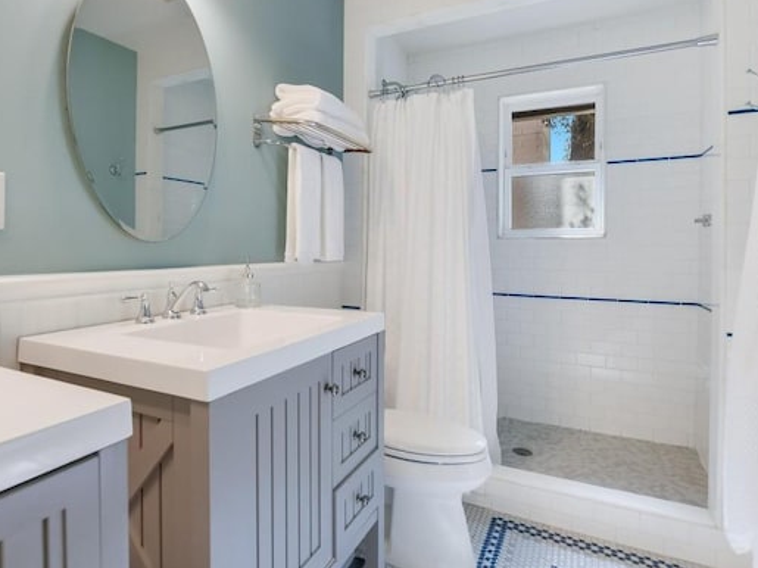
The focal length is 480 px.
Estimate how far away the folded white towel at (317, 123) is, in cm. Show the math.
Edges: (272, 108), (368, 136)
Physical span ≈ 37.9 cm
Span in pixels = √((368 - 272)² + (136 - 108)²) = 100 px
Distance from the camera = focal length · physical span / span in pixels = 480 · 37.9 / 100 = 181.9 cm
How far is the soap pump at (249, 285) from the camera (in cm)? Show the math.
Edges: (248, 263), (248, 308)
Physical span ≈ 14.9 cm
Span in pixels = 308 - 263 = 45 px
Distance from the camera = focal length · physical span / span in pixels = 480 · 14.9 / 45 = 158.9 cm
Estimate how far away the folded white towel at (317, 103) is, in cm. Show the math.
Edges: (271, 107), (363, 123)
Physical span ≈ 35.1 cm
Span in pixels = √((363 - 271)² + (123 - 107)²) = 93 px
Distance from the camera = focal length · physical span / span in pixels = 480 · 35.1 / 93 = 181.2 cm
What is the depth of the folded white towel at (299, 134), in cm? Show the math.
Edges: (273, 131), (334, 147)
Physical span ≈ 25.1 cm
Span in pixels = √((334 - 273)² + (147 - 131)²) = 63 px
Distance from the camera = focal length · physical span / span in pixels = 480 · 25.1 / 63 = 191.2 cm
